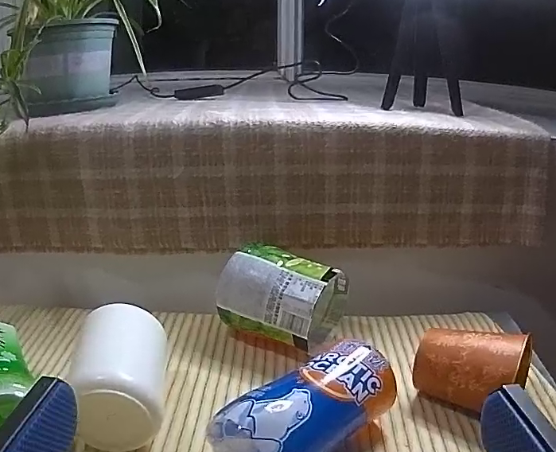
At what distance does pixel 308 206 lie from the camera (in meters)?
0.48

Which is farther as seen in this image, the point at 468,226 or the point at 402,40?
the point at 402,40

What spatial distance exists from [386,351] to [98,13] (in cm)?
54.5

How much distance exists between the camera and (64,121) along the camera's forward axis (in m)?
0.47

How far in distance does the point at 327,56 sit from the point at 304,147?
0.80m

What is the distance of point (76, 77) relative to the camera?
55.2 cm

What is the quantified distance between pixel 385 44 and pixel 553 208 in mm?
809

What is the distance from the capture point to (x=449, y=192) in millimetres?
482

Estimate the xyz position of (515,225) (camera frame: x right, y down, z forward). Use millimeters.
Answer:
(258, -1, 491)

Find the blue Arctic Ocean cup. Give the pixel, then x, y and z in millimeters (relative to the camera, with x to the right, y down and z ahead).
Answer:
(303, 420), at (15, 114, 272)

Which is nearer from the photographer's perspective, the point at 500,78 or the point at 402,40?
the point at 402,40

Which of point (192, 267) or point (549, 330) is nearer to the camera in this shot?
point (192, 267)

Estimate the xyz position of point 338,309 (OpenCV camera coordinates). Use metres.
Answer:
(0.057, 0.078, 0.452)

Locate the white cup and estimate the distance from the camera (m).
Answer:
[120, 377], 0.291 m

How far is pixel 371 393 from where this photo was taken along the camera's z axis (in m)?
0.31

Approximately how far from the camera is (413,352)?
431mm

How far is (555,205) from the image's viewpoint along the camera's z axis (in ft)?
1.63

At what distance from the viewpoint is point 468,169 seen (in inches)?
18.67

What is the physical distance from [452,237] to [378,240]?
3.25 inches
